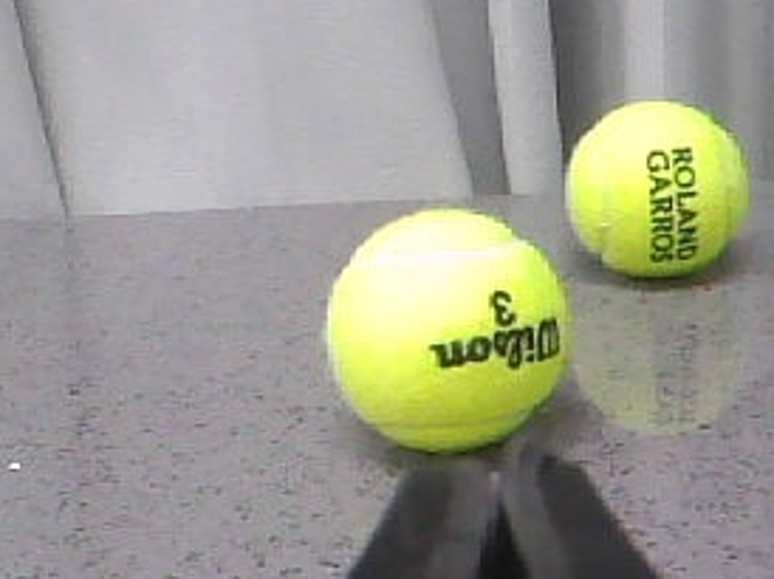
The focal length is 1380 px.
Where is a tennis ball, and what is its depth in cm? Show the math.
Location: (447, 317)
Opposite edges: (359, 415), (529, 246)
Span in the image = sqrt((529 - 359)**2 + (415 - 246)**2) = 240 px
Actual span ~ 6.7 cm
Distance = focal length * actual span / span in the image = 1380 * 6.7 / 240 = 38.5 cm
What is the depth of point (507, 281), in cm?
37.5
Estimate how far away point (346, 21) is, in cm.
64.6
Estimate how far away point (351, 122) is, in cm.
66.4
